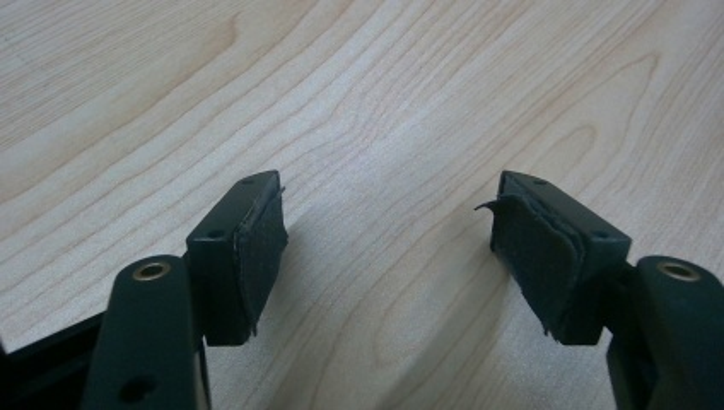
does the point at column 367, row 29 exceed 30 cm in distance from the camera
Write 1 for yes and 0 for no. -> 0
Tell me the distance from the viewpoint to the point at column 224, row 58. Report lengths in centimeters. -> 14.2 cm
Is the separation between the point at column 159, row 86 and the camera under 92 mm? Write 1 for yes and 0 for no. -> 0
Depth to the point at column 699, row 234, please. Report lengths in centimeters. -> 11.0 cm
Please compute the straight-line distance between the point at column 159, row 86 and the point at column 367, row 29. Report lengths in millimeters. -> 83 mm
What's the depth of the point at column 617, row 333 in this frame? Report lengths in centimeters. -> 6.4 cm
